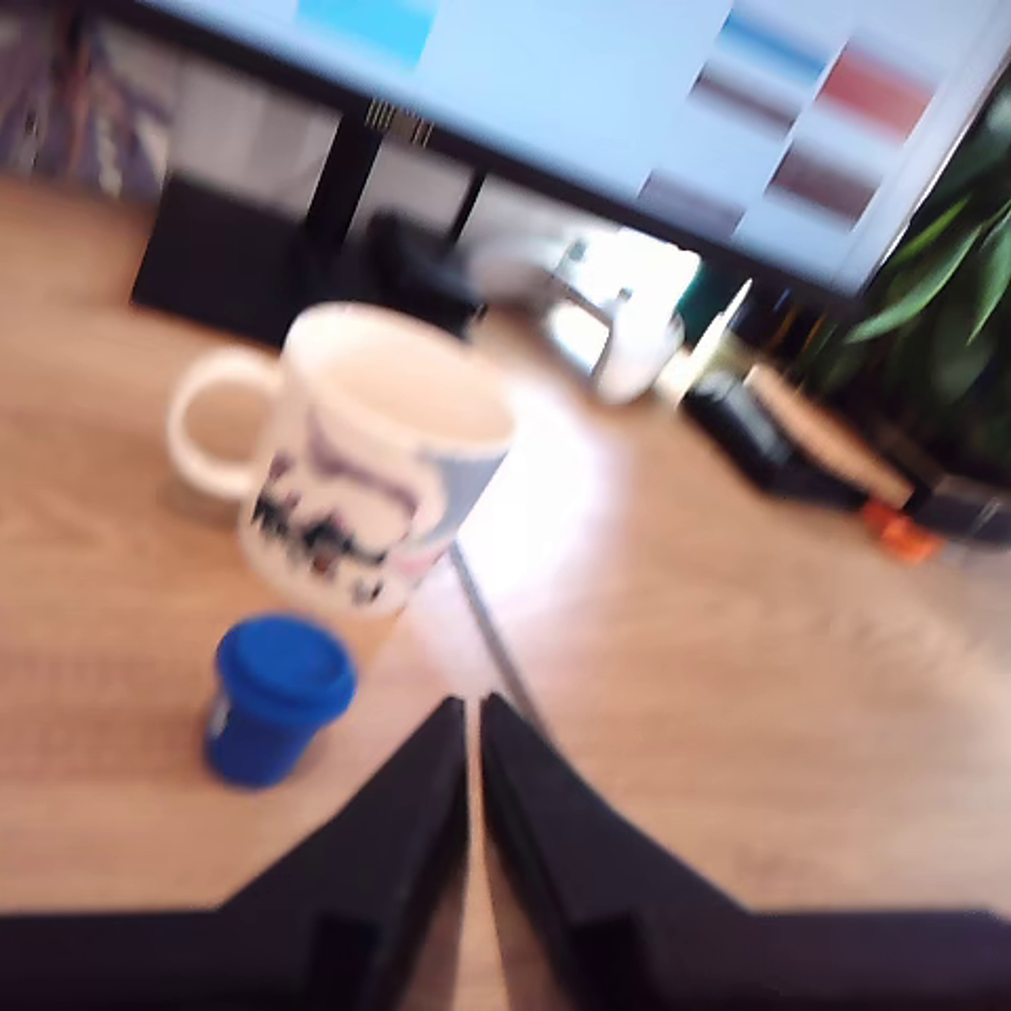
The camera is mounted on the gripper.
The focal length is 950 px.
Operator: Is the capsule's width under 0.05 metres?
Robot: Yes.
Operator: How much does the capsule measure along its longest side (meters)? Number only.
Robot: 0.046
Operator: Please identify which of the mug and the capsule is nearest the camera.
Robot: capsule
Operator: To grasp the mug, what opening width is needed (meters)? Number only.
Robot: 0.099
